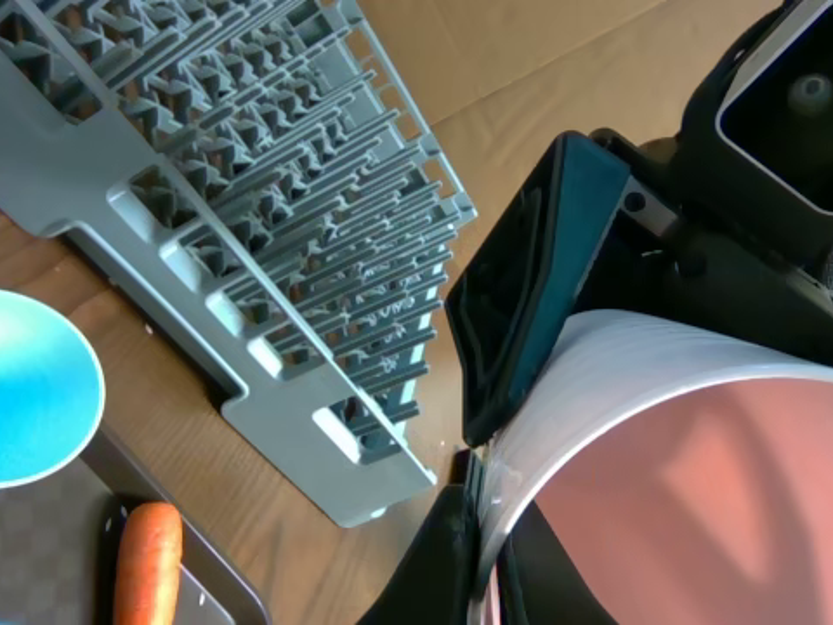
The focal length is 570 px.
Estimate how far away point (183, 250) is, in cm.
34.1
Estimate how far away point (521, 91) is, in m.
0.838
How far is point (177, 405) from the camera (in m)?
0.376
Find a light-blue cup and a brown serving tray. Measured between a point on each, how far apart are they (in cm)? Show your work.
Light-blue cup: at (16, 391), depth ≈ 24.1 cm
Brown serving tray: at (19, 540), depth ≈ 26.5 cm
Offset across the image ≈ 7.6 cm
Depth offset = 26.5 − 24.1 = 2.4 cm
Distance = √(offset across the image² + depth offset²) = √(7.6² + 2.4²) = 8.0 cm
